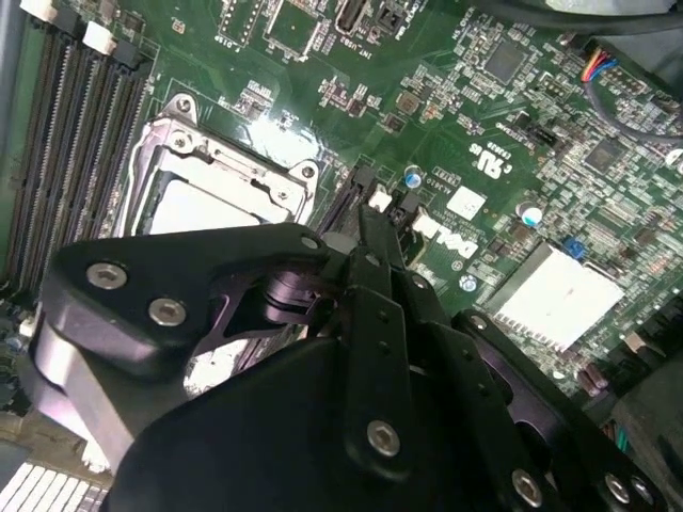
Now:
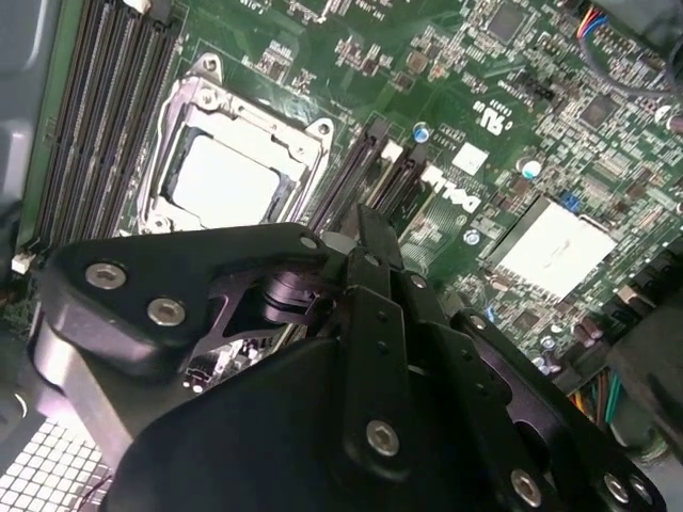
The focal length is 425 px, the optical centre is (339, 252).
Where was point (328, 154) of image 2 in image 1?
[313, 198]
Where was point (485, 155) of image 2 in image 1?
[482, 199]
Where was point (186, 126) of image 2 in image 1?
[159, 170]
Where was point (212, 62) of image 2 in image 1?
[186, 103]
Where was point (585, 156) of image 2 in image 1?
[590, 200]
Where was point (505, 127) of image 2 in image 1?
[504, 170]
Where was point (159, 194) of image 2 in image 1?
hidden
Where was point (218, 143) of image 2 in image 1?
[193, 187]
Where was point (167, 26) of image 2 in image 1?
[133, 68]
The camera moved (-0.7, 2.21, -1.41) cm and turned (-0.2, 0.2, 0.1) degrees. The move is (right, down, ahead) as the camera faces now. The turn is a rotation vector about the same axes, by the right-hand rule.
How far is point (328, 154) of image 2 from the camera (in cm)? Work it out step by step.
In image 1: (313, 198)
Lens distortion: small
Without the rotation = (313, 198) rotated by (0.2, -0.2, -0.1) degrees = (311, 197)
Disparity in y = 197 - 154 = 43 px
Pixels from centre = 197 - 252 = -55 px
Depth = (focal length * move down - pixels from centre * move ahead) / disparity = (425 * 2.21 - (-55) * (-1.41)) / 43 = (939.25 - 77.55) / 43 = 861.7 / 43 = 20.0 cm
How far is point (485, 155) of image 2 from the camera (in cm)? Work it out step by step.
In image 1: (482, 199)
Lens distortion: small
Without the rotation = (482, 199) rotated by (0.2, -0.2, -0.1) degrees = (480, 197)
Disparity in y = 197 - 155 = 42 px
Pixels from centre = 197 - 252 = -55 px
Depth = (focal length * move down - pixels from centre * move ahead) / disparity = (425 * 2.21 - (-55) * (-1.41)) / 42 = (939.25 - 77.55) / 42 = 861.7 / 42 = 20.5 cm
